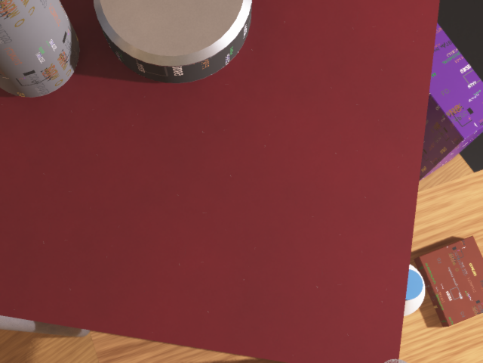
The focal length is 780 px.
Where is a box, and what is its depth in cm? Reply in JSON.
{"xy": [453, 280], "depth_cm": 90.8}
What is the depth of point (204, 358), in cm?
91.4
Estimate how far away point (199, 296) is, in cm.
41.2
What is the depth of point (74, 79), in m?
0.44
